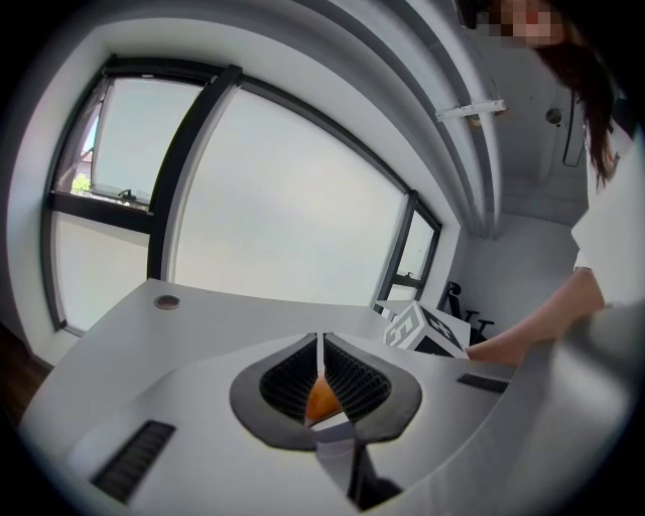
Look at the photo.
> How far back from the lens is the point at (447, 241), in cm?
160.8 cm.
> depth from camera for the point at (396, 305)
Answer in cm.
95.8 cm.
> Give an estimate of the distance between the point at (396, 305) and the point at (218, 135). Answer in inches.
57.3 in.
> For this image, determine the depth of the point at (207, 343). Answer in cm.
21.9 cm.
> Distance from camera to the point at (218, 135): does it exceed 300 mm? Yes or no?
Yes.
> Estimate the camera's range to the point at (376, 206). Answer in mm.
1146 mm.
